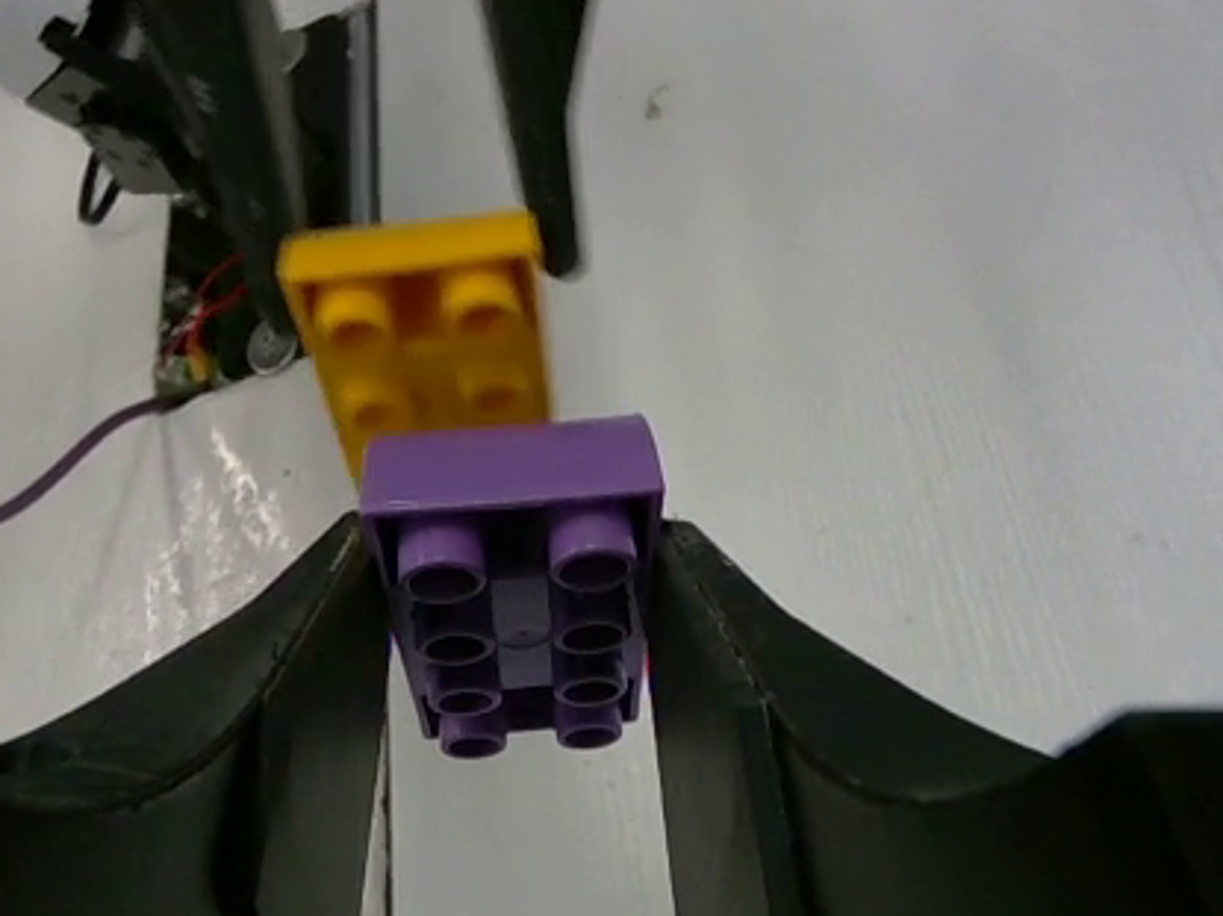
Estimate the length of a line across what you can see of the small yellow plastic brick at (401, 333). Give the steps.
Physical span ≈ 2.9 cm
Edges: (316, 359), (536, 294)
Span in pixels = sqrt((536 - 316)^2 + (359 - 294)^2) = 229 px
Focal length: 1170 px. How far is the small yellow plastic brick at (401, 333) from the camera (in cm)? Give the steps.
Distance = focal length * physical span / span in pixels = 1170 * 2.9 / 229 = 14.8 cm
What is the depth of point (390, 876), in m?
0.406
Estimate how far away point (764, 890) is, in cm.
7.1
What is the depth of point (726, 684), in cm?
8.8
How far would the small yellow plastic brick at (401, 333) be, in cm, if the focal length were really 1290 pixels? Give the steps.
Distance = focal length * physical span / span in pixels = 1290 * 2.9 / 229 = 16.3 cm
